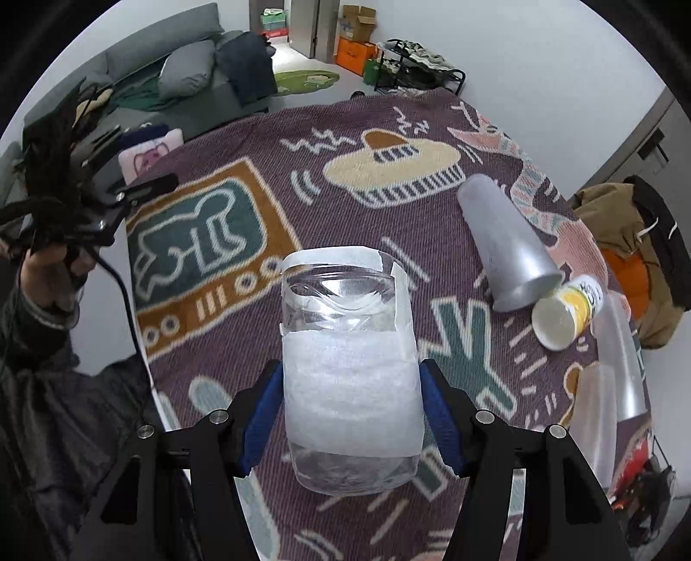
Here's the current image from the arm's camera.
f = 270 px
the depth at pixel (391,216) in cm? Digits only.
28.6
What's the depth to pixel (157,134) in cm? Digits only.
18.4
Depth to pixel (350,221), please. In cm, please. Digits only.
27.4
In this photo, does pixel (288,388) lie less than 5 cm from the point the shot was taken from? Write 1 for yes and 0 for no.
0
